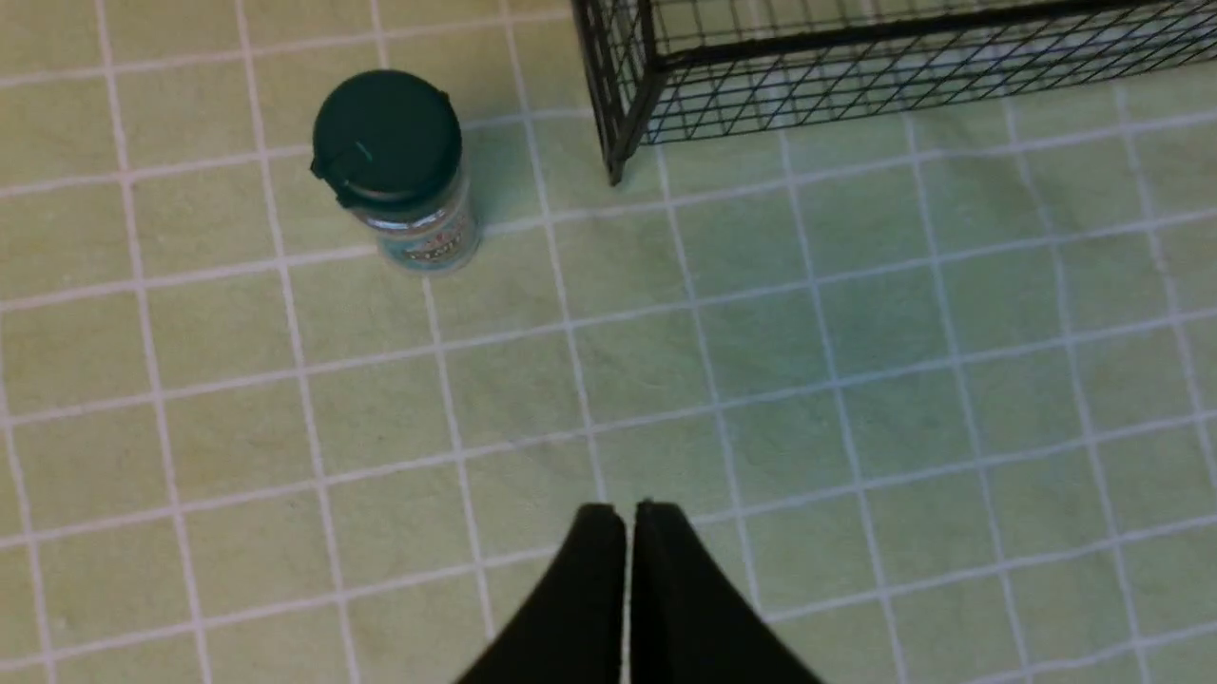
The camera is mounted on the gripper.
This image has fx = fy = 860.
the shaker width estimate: 3.4cm
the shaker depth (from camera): 21.1cm
